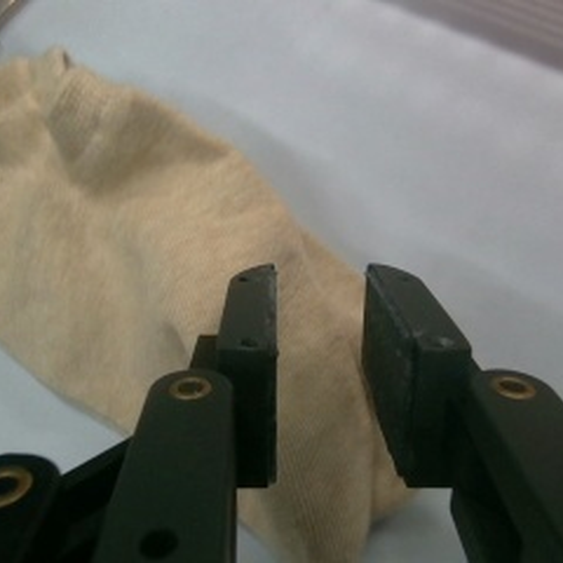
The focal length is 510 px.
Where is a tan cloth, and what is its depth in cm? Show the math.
Pixel: (97, 214)
Edges: (98, 413), (265, 186)
Apparent size = √((265 - 98)² + (413 - 186)²) = 282 px
Actual size ≈ 7.3 cm
Distance from the camera = focal length × actual size / apparent size = 510 × 7.3 / 282 = 13.2 cm
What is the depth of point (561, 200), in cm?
13.8
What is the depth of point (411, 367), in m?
0.075
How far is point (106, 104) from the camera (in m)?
0.138
